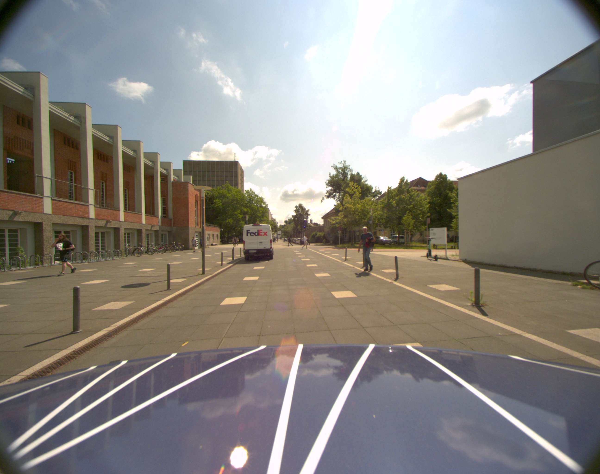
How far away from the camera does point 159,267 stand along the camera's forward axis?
12.5 m

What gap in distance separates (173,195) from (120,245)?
35.4ft

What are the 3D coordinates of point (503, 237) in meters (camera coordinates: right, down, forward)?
(8.74, -0.09, 9.09)

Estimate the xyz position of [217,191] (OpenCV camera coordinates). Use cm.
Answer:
(-2607, -1476, 6581)

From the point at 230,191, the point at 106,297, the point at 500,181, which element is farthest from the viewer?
the point at 230,191

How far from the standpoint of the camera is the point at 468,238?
10.8 meters

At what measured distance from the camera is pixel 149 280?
869 centimetres

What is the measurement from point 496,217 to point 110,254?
87.4 ft

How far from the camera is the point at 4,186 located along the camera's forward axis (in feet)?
42.1

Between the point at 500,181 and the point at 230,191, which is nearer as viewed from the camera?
the point at 500,181

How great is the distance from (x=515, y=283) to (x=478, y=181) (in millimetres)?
5819

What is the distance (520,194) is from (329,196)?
4354cm

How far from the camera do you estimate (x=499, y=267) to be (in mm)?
9285

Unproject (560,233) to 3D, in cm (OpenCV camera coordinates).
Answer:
(891, -19, 725)

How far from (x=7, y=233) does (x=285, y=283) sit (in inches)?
636

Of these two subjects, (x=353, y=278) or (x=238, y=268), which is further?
(x=238, y=268)

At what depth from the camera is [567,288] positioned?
224 inches

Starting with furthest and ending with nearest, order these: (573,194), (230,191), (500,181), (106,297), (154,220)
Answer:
(230,191) → (154,220) → (500,181) → (573,194) → (106,297)

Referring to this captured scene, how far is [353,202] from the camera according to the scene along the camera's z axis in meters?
29.9

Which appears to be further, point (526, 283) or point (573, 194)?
point (573, 194)

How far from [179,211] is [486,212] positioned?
99.6 ft

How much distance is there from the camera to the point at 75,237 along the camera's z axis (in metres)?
15.1

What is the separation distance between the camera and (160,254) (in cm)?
2158
